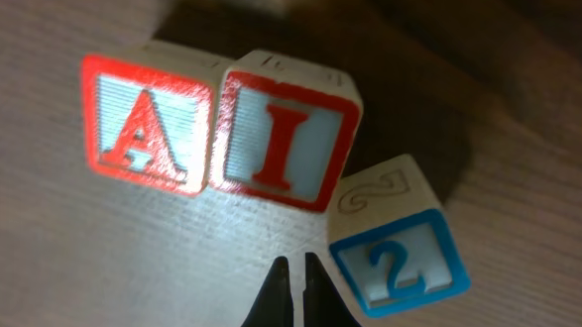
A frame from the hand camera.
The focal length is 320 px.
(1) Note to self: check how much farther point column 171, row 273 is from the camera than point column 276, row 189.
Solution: 2.3 in.
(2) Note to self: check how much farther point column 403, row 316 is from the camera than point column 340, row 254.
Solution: 2.0 in.
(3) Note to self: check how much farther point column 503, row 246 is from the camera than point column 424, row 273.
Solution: 1.2 in.
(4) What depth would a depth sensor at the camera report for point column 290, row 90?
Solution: 2.5 in.
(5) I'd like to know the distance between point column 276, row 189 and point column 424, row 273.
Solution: 1.7 in.
